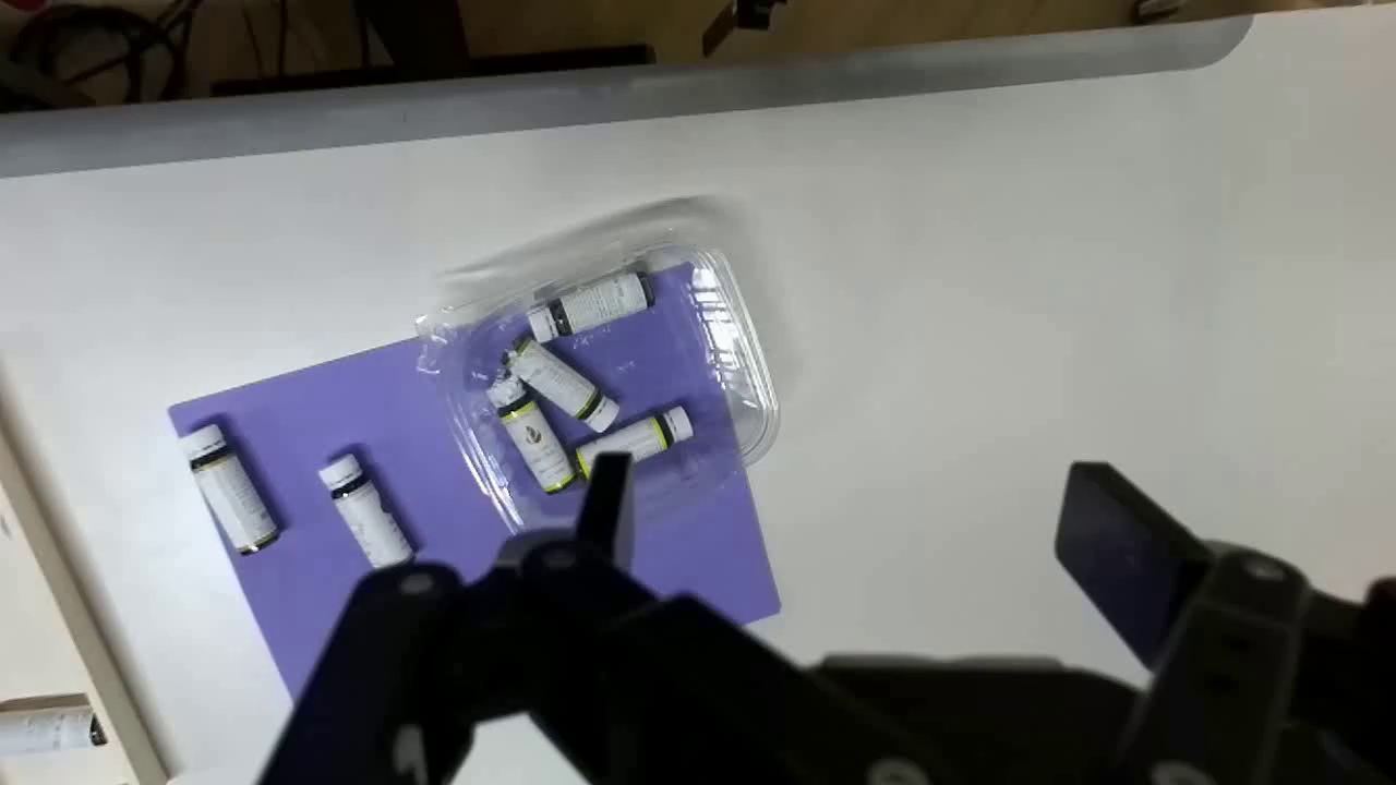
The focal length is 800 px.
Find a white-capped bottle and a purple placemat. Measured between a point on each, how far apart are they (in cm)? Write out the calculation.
White-capped bottle: at (225, 483), depth ≈ 46.6 cm
Purple placemat: at (356, 405), depth ≈ 49.5 cm
Offset in the image plane ≈ 7.8 cm
Depth offset = 49.5 - 46.6 = 2.9 cm
Total distance = √(offset in the image plane² + depth offset²) = √(7.8² + 2.9²) = 8.3 cm
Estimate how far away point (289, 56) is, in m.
1.209
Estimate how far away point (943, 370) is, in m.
0.584
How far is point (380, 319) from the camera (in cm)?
49.1
